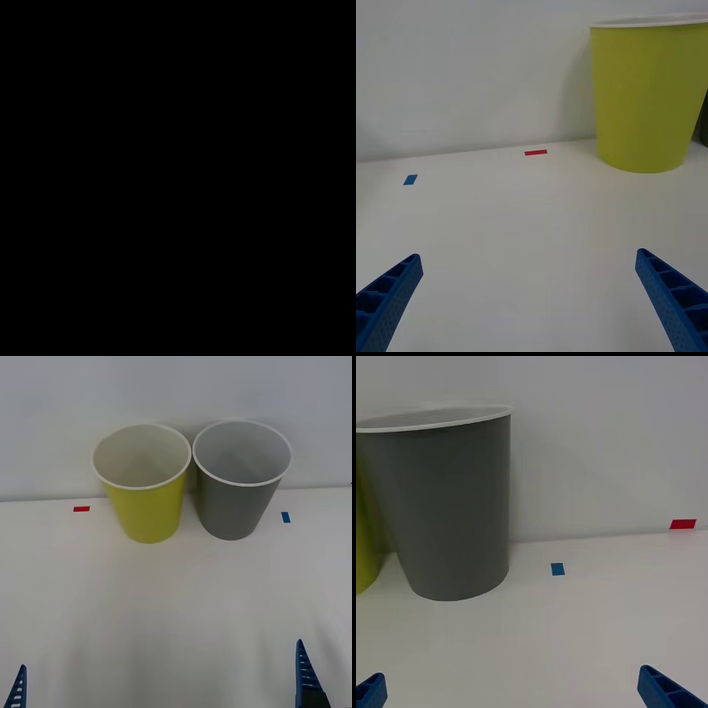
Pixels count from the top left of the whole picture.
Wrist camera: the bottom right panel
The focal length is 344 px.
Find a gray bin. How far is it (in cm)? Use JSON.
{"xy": [445, 506], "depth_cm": 39.7}
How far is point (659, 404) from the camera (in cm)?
51.0
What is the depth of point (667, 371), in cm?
48.5
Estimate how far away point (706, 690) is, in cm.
32.2
